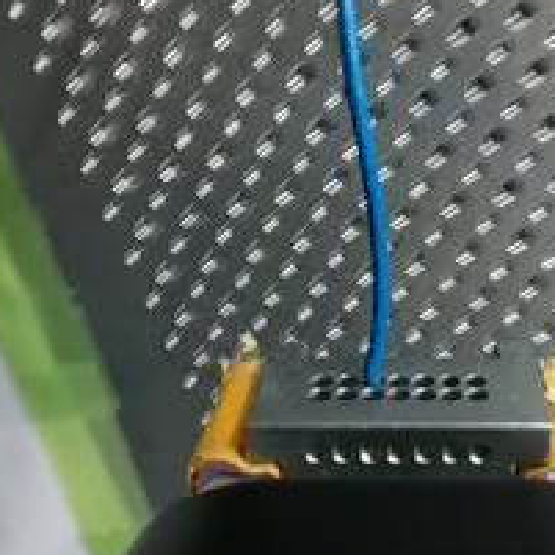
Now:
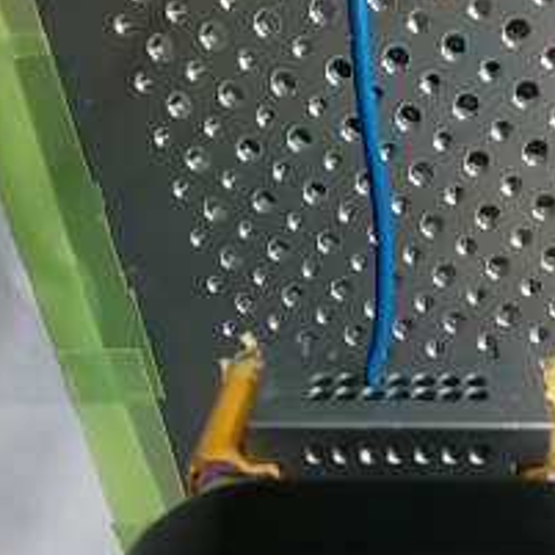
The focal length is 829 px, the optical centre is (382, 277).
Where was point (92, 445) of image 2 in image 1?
[54, 461]
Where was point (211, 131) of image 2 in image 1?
[138, 153]
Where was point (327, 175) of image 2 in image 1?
[251, 186]
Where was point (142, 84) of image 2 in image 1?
[66, 116]
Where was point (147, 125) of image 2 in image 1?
[77, 152]
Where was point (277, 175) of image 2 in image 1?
[204, 190]
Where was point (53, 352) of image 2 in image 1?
[8, 374]
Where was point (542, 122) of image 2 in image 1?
[443, 123]
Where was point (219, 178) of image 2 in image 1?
[150, 196]
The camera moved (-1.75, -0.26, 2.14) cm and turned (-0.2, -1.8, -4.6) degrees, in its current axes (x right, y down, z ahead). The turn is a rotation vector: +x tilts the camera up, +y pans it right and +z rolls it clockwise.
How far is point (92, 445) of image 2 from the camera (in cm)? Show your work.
In image 1: (54, 461)
Lens distortion: small
Corrected for the turn = (54, 461) rotated by (0.2, 1.8, 4.6) degrees = (71, 430)
Shift in x = 71 - 92 = -21 px
Pixels from centre = 71 - 382 = -311 px
Depth = (focal length · move right - pixels from centre · move ahead) / shift = (829 · (-1.75) - (-311) · 2.14) / (-21) = (-1450.75 - (-665.54)) / (-21) = -785.21 / (-21) = 37.4 cm
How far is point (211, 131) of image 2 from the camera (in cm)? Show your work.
In image 1: (138, 153)
Lens distortion: small
Corrected for the turn = (138, 153) rotated by (0.2, 1.8, 4.6) degrees = (177, 133)
Shift in x = 177 - 211 = -34 px
Pixels from centre = 177 - 382 = -205 px
Depth = (focal length · move right - pixels from centre · move ahead) / shift = (829 · (-1.75) - (-205) · 2.14) / (-34) = (-1450.75 - (-438.7)) / (-34) = -1012.05 / (-34) = 29.8 cm
